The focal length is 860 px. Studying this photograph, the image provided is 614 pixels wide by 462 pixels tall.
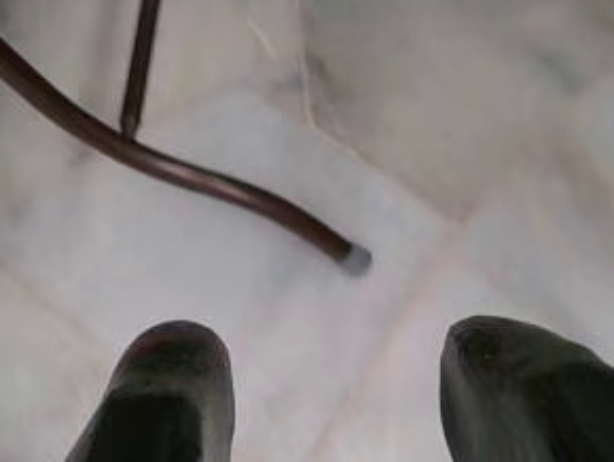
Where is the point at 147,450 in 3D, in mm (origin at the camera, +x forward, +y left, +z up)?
(66, 13, -17)

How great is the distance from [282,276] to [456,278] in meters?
0.15

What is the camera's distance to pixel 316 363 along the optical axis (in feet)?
2.27

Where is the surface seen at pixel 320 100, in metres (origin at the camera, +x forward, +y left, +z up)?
(0.828, -0.010, 0.123)

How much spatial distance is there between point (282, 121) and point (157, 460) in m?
0.76

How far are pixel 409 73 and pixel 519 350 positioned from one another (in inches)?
30.91

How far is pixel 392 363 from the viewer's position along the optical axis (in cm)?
69.4

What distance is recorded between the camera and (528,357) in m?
0.08

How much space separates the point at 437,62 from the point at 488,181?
14.0cm

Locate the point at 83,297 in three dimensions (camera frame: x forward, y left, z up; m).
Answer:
(0.719, 0.194, -0.057)

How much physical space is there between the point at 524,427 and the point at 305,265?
0.66 m

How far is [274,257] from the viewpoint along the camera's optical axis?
2.428 ft

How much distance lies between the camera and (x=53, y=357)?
2.277ft

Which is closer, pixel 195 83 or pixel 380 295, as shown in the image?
pixel 380 295

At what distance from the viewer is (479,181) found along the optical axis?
0.79 metres

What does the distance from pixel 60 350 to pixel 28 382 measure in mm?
36

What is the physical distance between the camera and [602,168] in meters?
0.81

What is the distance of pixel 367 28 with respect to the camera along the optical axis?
87.0 cm

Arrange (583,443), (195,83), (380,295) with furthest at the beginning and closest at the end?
(195,83), (380,295), (583,443)

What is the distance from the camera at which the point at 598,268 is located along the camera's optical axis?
2.450 ft

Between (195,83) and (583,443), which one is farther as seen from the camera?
(195,83)

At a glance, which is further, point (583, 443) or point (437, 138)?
point (437, 138)

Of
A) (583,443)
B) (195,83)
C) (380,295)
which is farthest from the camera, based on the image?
(195,83)
